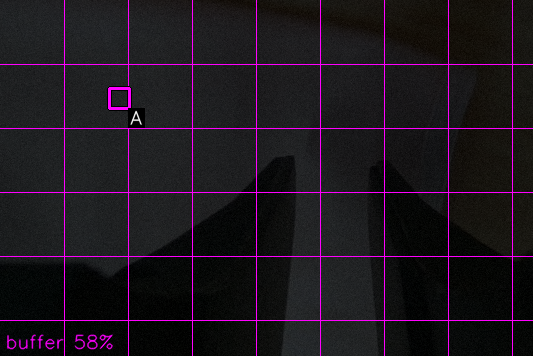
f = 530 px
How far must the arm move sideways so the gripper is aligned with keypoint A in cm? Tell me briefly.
Roughly 6.9 cm to the left for keypoint A.
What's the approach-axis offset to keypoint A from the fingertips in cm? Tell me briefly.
Something like 3.2 cm.
